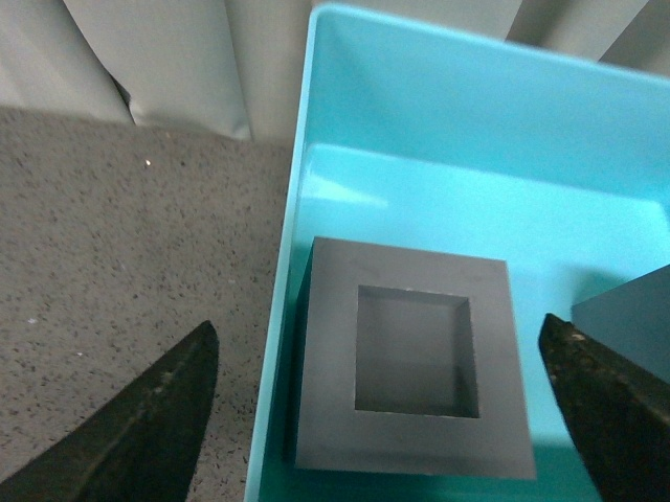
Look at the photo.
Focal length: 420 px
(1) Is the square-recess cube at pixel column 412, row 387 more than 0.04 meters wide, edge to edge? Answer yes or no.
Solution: yes
